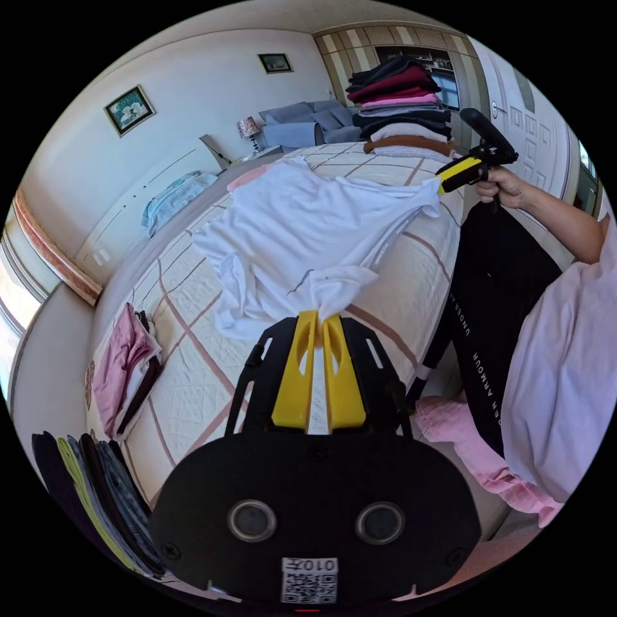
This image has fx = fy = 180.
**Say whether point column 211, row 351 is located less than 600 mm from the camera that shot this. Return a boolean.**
true

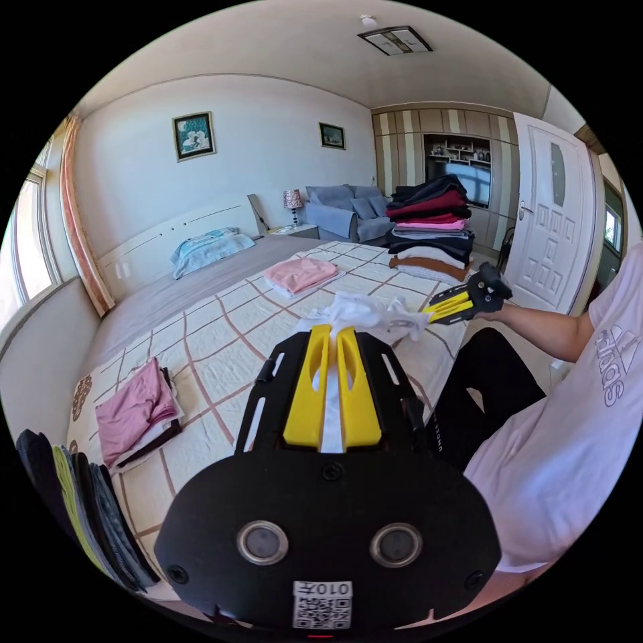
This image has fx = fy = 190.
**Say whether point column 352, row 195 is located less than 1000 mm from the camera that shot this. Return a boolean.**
false

